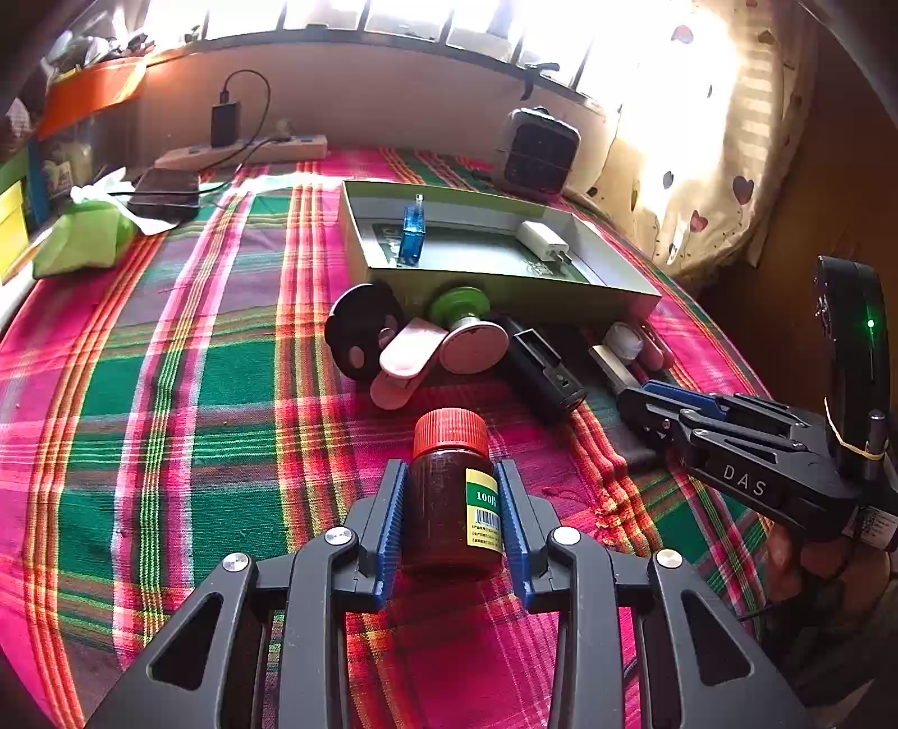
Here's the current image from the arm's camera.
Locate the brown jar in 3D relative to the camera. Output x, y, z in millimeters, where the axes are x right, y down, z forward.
(1, 39, 93)
